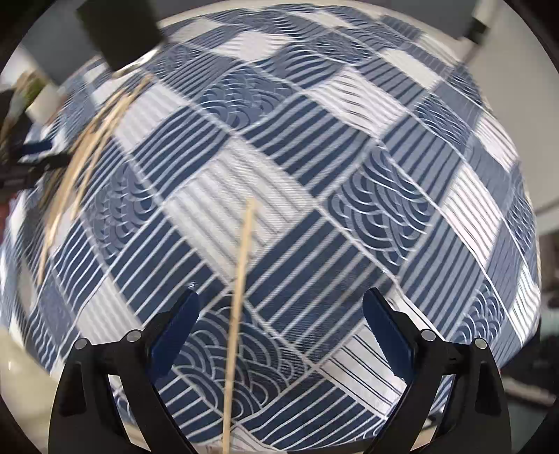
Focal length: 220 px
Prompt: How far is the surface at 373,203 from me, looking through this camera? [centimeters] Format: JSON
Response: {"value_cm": 13.6}

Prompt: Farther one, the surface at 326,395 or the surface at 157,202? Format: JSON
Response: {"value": "surface at 157,202"}

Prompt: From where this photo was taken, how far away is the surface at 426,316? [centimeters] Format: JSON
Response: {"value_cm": 11.9}

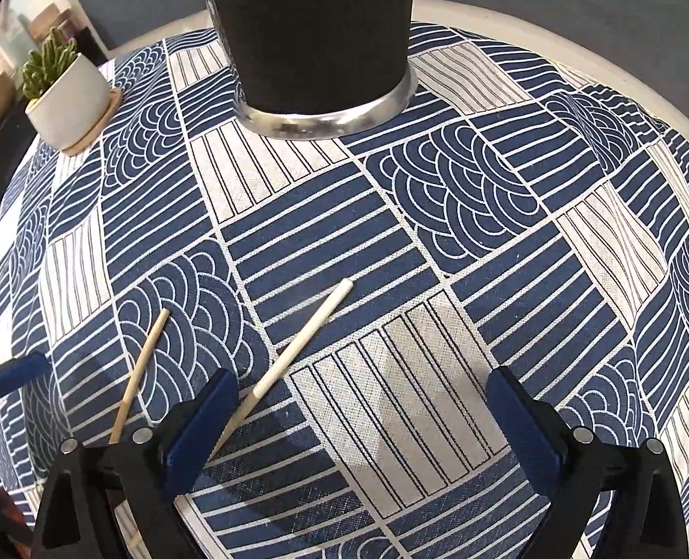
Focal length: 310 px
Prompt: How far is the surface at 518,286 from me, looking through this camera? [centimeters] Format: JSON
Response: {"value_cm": 11.8}

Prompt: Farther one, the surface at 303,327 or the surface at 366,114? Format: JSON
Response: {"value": "surface at 366,114"}

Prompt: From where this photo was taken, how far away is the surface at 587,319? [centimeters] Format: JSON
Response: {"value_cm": 11.0}

